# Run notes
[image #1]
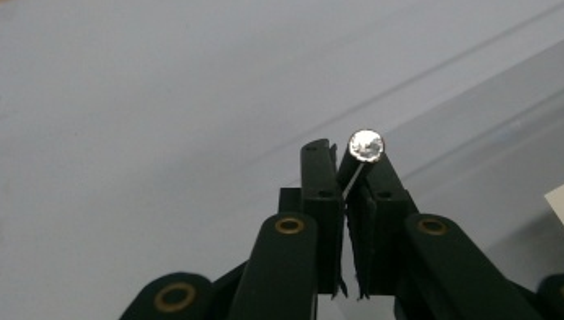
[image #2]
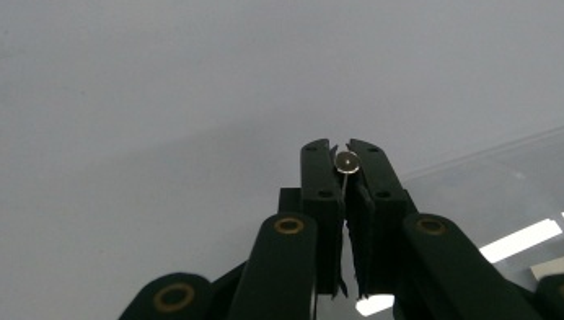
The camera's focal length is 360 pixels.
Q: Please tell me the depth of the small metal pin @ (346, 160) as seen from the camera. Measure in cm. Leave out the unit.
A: 10.0
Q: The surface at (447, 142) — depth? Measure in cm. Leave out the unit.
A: 16.7
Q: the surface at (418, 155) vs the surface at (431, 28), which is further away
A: surface at (431, 28)
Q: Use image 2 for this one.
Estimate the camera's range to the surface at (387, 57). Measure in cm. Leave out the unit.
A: 18.8
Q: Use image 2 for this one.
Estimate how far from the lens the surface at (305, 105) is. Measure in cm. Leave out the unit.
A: 17.4
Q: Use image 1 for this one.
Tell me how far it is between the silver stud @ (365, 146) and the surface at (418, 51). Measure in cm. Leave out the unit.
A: 14.9
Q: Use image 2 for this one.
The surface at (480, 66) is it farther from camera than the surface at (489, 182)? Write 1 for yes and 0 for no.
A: 1
